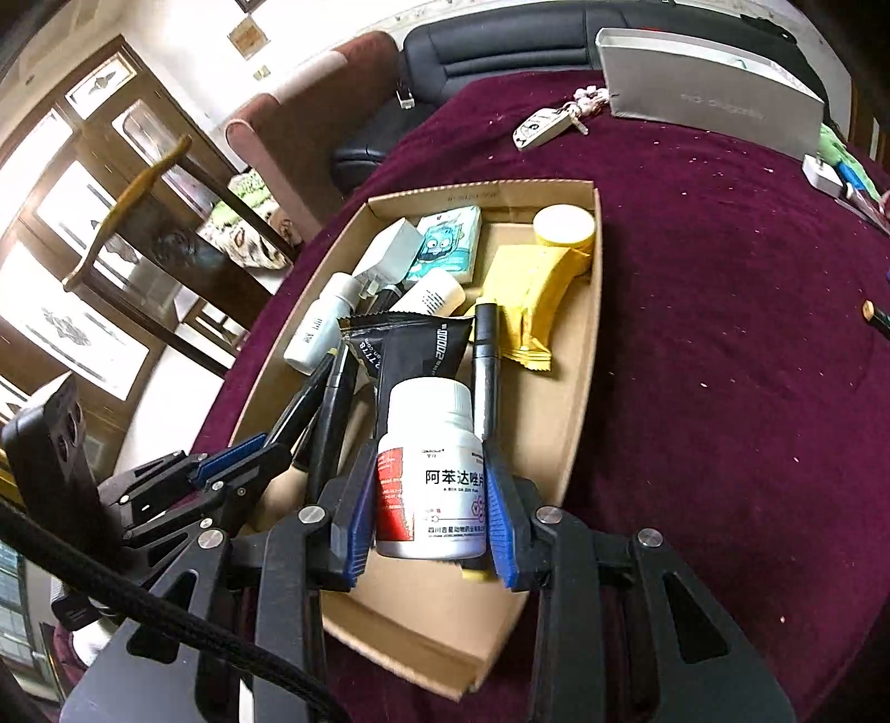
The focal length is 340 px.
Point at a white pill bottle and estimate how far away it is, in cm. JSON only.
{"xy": [429, 473], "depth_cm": 9.3}
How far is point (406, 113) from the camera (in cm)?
111.3
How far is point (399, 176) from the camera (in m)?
0.34
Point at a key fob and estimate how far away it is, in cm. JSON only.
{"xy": [543, 128], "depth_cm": 28.6}
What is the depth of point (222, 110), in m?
1.82
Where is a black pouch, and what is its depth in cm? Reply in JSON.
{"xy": [412, 350], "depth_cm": 17.0}
